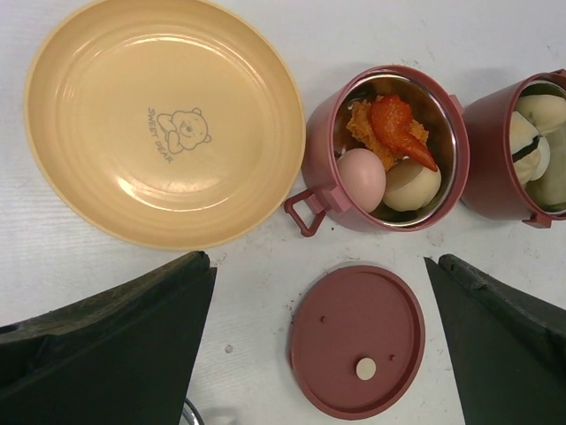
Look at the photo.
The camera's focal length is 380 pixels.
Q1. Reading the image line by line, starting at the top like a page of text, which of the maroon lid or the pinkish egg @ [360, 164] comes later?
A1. the maroon lid

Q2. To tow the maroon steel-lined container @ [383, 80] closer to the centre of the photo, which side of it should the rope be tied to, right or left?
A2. left

